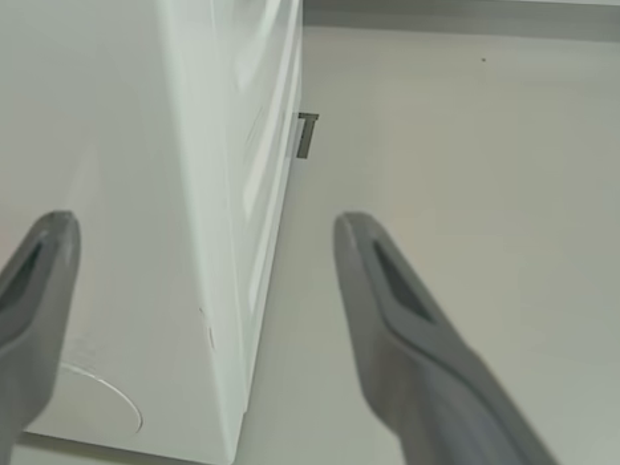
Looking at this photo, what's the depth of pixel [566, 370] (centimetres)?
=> 53.8 centimetres from the camera.
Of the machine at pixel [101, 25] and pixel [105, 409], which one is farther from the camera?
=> That would be pixel [105, 409].
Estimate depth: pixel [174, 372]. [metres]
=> It's 0.360 metres away.
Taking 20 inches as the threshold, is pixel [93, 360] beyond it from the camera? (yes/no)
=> no
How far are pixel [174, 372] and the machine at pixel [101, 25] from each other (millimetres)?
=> Around 209 millimetres, point to point.
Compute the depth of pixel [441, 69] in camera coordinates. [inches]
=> 33.0 inches from the camera.
